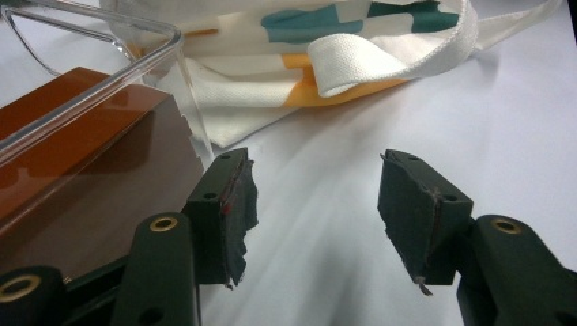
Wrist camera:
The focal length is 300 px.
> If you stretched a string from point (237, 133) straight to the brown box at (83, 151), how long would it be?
Roughly 8.9 cm.
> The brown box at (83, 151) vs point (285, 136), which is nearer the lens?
The brown box at (83, 151).
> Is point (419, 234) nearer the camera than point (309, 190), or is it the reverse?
Point (419, 234).
